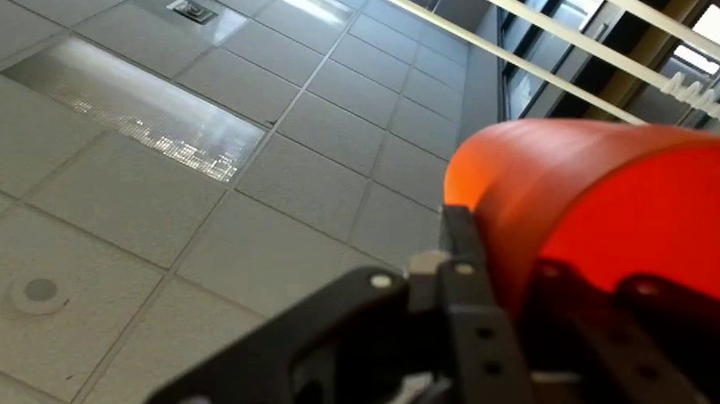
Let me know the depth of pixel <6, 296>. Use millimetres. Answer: about 1907 millimetres
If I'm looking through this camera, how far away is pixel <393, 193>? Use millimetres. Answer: about 3344 millimetres
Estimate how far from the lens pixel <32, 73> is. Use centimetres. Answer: about 267.2 centimetres
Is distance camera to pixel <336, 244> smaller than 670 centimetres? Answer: yes
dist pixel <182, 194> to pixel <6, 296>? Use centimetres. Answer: about 83.2 centimetres
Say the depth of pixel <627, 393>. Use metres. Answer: about 0.085 metres
